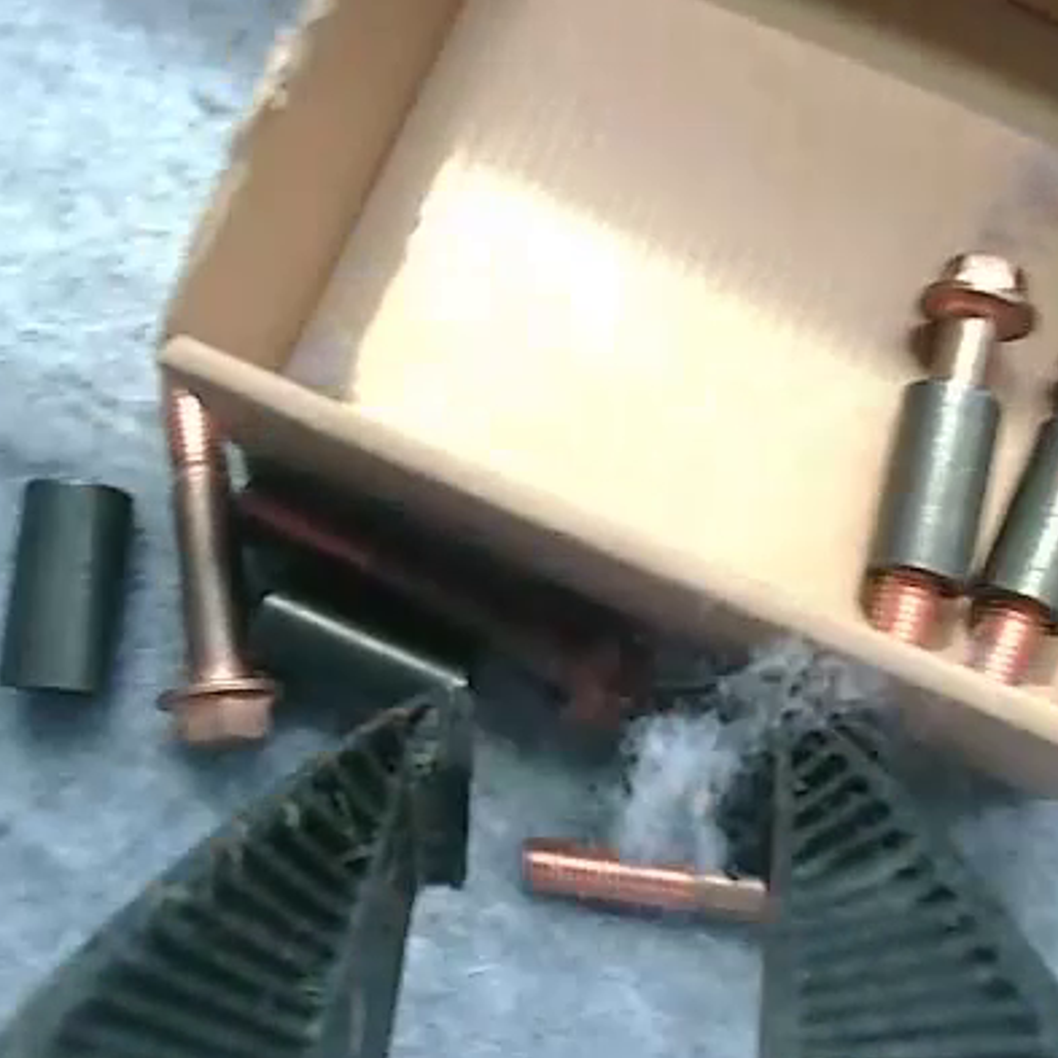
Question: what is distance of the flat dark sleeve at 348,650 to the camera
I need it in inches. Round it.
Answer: I'd say 8 in.

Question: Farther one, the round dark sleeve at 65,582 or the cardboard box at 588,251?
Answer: The cardboard box is farther.

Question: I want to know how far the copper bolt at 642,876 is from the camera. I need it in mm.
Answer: 195 mm from the camera.

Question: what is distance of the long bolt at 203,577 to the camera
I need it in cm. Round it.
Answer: Depth: 20 cm.

